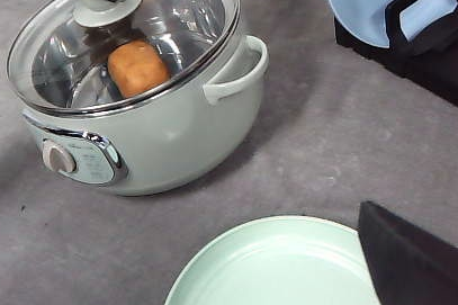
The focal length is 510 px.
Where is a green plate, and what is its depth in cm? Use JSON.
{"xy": [278, 293], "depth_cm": 40.6}
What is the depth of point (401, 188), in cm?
44.7
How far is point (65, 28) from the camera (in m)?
0.567
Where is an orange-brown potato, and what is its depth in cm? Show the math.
Pixel: (137, 70)
Edge pixels: (113, 78), (157, 56)
Size in pixels = sqrt((157 - 113)**2 + (78 - 56)**2) = 49 px
True size ~ 5.4 cm
Depth = focal length * true size / size in pixels = 510 * 5.4 / 49 = 56.2 cm
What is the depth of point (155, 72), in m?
0.514
